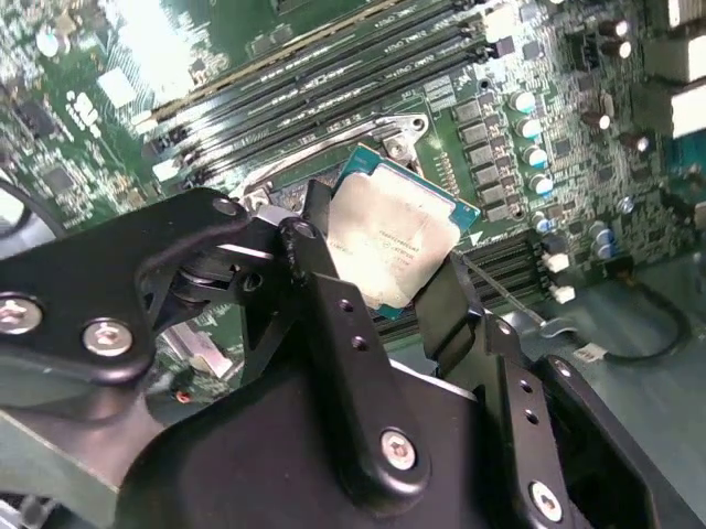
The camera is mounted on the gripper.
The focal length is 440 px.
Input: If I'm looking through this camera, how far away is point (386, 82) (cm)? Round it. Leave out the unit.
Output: 19
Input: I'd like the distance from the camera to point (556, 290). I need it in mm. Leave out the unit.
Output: 224
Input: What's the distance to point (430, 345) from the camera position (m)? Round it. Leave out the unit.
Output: 0.14
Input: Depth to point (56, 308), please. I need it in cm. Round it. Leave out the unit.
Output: 6
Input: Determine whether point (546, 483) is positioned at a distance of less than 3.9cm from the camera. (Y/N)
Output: N.
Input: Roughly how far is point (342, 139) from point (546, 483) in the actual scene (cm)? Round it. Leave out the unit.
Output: 16
